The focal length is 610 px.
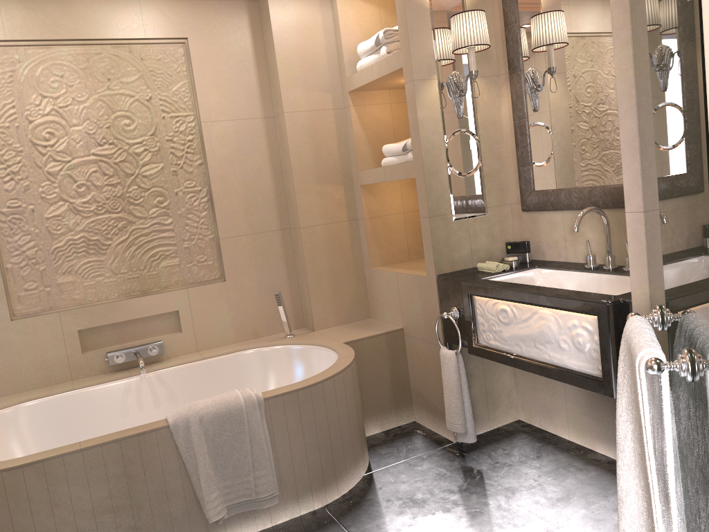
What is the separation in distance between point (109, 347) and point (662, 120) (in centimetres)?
277

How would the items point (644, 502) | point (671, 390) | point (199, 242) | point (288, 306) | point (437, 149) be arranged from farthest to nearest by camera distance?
point (288, 306) > point (199, 242) > point (437, 149) > point (671, 390) > point (644, 502)

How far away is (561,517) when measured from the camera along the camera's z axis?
2306 mm

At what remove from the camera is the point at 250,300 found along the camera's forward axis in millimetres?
3508

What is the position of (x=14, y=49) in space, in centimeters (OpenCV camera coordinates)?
(-163, -104, 295)

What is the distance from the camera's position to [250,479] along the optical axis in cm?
241

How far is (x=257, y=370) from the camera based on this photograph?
3.33 meters

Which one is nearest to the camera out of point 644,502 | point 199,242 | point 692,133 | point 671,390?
point 644,502

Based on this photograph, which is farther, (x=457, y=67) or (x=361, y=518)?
(x=457, y=67)

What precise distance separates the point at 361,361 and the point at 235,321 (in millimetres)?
775

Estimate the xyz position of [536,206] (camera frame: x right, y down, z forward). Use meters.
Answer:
(0.87, -0.28, 2.92)

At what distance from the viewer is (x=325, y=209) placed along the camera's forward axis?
11.5 feet

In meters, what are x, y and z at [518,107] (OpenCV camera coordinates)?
(0.78, -0.75, 2.91)

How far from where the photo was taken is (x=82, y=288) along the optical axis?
3144 millimetres

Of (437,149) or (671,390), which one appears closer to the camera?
(671,390)

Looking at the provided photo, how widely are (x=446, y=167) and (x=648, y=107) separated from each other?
53.3 inches

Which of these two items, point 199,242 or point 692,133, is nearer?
point 692,133

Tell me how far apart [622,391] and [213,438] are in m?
1.54

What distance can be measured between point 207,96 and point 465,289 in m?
1.77

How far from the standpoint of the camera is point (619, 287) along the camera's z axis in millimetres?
2439

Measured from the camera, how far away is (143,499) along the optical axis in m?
2.28

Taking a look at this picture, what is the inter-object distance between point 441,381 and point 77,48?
2.47 m

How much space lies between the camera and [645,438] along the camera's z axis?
1.17m
